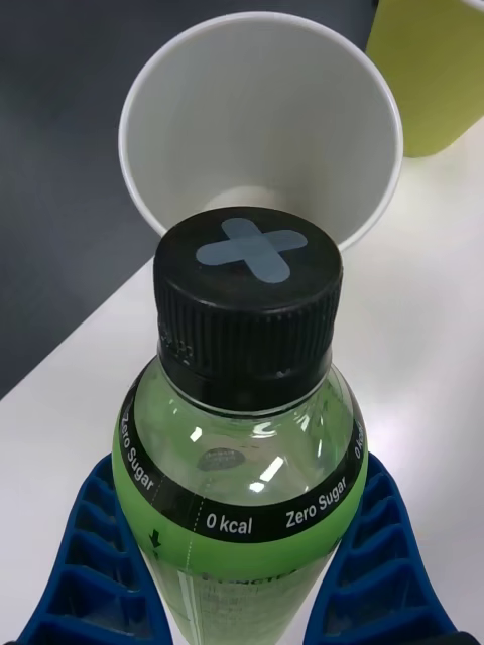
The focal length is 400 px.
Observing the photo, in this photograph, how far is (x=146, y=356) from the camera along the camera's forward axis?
48.9 cm

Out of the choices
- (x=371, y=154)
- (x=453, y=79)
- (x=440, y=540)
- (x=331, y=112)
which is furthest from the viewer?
(x=440, y=540)

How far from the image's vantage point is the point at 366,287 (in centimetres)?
50.7

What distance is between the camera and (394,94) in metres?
0.438

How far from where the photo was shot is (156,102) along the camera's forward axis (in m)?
0.319

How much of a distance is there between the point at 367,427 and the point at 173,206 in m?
0.343

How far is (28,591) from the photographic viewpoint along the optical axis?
446 mm

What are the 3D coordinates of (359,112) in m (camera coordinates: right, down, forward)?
(0.099, -0.176, 0.325)

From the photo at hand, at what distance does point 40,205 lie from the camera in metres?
0.911

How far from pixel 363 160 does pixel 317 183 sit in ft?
0.359

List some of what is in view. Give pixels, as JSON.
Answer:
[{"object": "black screw cap", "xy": [243, 403]}]

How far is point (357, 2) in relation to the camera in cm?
91.7

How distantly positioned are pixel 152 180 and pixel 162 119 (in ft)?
0.176

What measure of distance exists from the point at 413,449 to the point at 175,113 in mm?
451

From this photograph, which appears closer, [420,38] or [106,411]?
[420,38]

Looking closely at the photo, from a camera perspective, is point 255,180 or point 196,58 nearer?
point 196,58

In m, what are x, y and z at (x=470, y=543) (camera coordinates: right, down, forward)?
(0.272, 0.259, 0.463)

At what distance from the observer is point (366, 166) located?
0.332m
